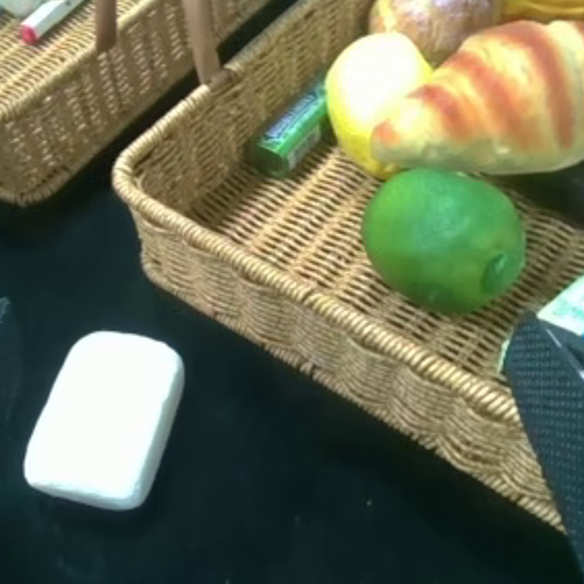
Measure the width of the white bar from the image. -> My estimate is 2.5 inches.
